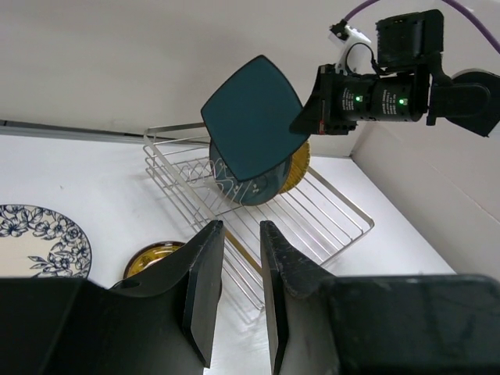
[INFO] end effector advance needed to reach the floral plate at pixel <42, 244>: 139 millimeters
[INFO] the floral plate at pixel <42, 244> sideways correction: 301 millimeters left
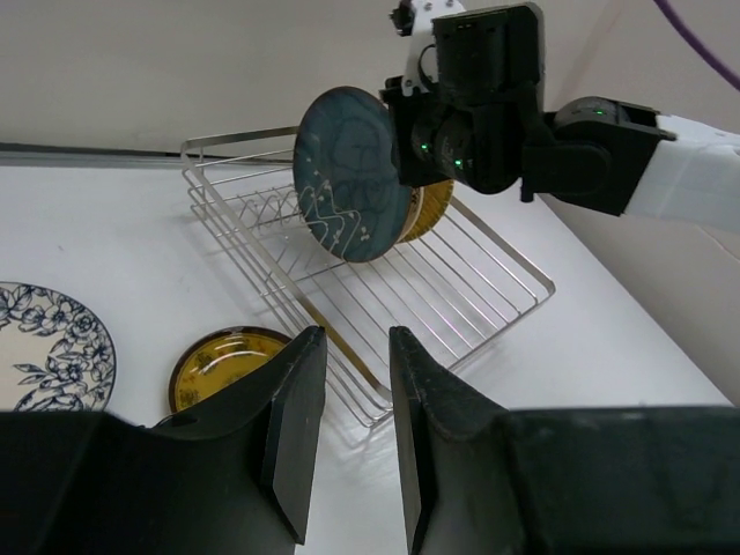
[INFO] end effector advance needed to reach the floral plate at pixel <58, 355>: 129 millimeters
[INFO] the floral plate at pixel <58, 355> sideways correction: 285 millimeters left
